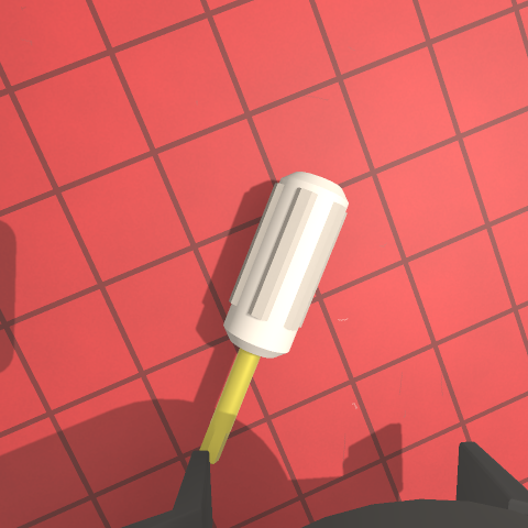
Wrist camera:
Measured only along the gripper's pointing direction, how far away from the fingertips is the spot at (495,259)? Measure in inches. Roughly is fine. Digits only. 1
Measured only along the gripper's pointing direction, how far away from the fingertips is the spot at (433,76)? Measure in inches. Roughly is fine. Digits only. 1
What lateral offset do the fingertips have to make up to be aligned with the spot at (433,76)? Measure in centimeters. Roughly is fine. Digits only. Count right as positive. +3
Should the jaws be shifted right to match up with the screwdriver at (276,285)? No
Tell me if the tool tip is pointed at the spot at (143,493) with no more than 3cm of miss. No
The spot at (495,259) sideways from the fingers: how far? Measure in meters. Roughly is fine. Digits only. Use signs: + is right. +0.06
